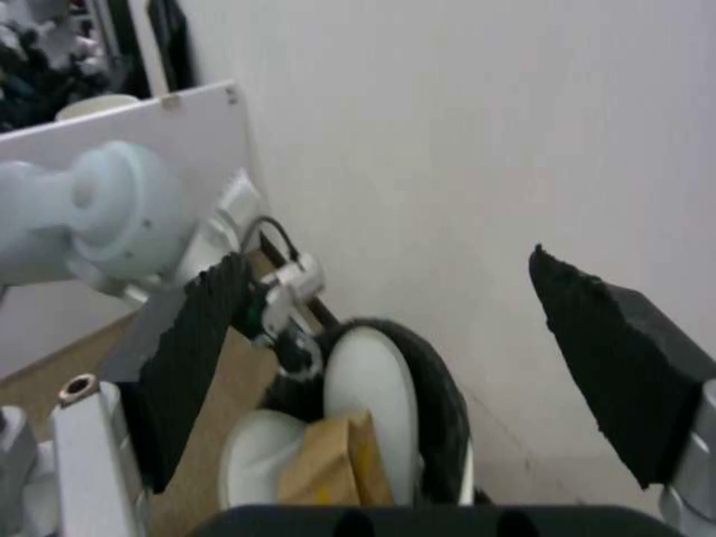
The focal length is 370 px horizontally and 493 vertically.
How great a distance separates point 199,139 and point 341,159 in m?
0.427

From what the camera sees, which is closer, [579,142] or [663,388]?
[663,388]

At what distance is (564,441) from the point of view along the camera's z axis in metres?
0.527

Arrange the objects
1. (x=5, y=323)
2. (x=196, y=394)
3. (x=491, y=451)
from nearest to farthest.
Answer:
1. (x=196, y=394)
2. (x=491, y=451)
3. (x=5, y=323)

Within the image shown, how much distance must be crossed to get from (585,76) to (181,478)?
0.817 metres

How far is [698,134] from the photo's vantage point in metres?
0.312

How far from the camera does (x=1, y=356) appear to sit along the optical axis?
0.823 meters

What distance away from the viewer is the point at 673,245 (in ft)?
1.149

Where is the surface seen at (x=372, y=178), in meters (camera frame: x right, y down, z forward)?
(0.026, -0.128, 0.681)

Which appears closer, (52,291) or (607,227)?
(607,227)

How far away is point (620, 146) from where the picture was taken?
35.9 centimetres

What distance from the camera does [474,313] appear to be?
58.5cm

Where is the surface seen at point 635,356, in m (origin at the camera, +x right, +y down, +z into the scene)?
(0.065, 0.015, 0.084)

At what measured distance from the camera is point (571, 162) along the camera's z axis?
0.398m

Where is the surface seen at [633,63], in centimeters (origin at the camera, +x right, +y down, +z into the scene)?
(25.2, -14.2, 33.0)

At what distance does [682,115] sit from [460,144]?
0.238 metres

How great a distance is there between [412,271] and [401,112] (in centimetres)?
21.6

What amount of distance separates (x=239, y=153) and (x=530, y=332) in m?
0.815

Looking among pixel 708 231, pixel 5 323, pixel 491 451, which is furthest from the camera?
pixel 5 323

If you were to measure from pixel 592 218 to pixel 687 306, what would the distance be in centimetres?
10.6

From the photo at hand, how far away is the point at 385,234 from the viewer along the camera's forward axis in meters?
0.701

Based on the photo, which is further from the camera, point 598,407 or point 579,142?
point 579,142

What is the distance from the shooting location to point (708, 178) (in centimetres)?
31.6
